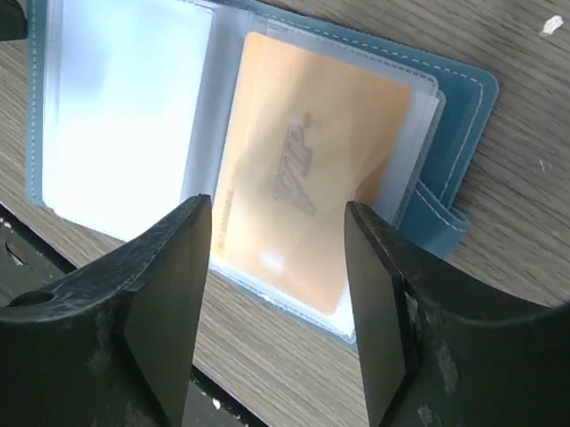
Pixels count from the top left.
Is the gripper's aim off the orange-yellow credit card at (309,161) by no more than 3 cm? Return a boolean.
True
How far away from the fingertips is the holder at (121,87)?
7.0 cm
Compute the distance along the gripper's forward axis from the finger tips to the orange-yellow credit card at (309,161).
1.3 cm
